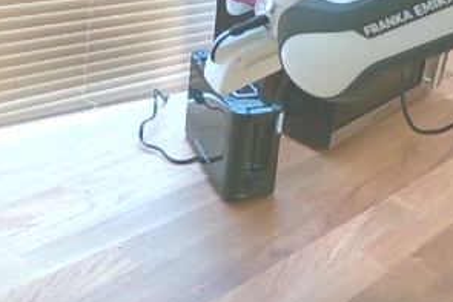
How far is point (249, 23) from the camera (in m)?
0.64
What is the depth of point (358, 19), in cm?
47.2
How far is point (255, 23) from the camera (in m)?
0.65
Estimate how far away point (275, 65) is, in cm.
71.5
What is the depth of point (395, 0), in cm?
44.8
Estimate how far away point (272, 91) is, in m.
0.79
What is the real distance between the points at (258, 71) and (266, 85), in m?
0.07
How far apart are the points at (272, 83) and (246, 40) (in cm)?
12.6
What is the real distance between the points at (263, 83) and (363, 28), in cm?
32.1
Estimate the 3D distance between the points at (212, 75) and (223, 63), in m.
0.03
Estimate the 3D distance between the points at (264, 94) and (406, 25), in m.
0.37
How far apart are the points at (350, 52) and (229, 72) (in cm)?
21.0
